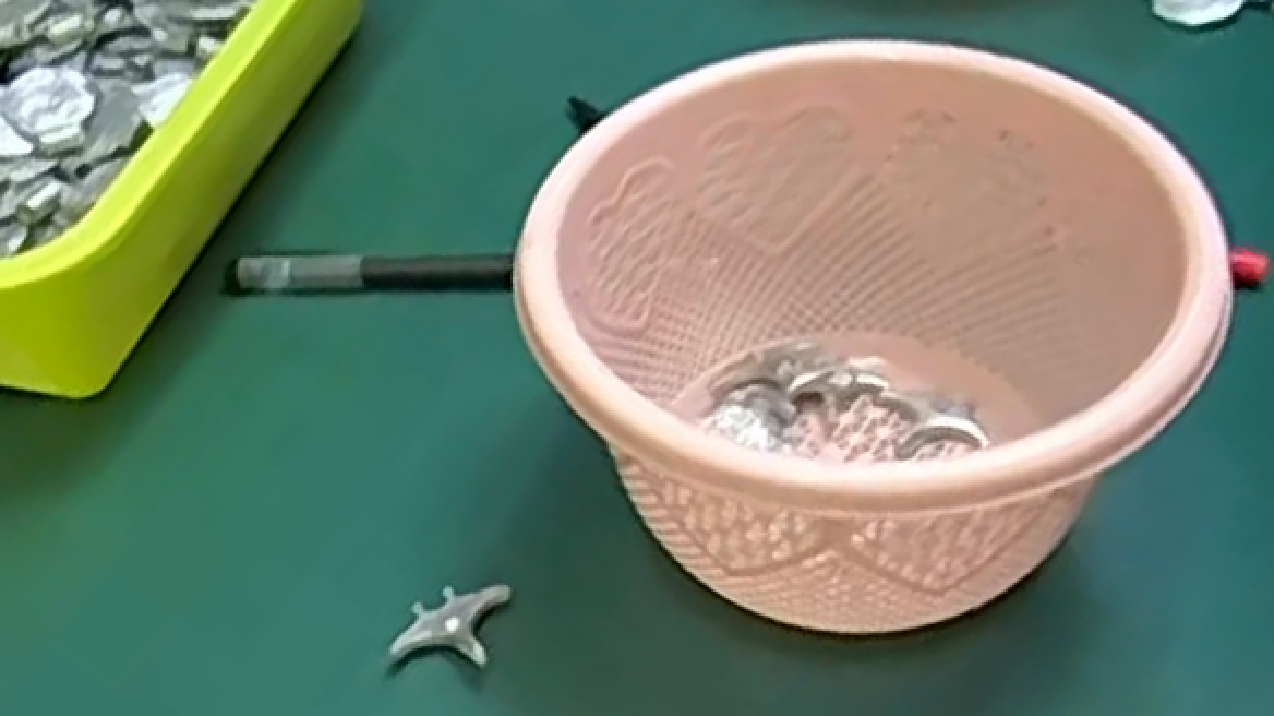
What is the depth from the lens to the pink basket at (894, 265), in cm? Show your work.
Edge pixels: (513, 306), (1234, 306)
Actual span across the view ≈ 16.9 cm
Span in the image = 1234 - 513 = 721 px
Focal length ≈ 1550 px
Distance = focal length × actual span / span in the image = 1550 × 16.9 / 721 = 36.3 cm
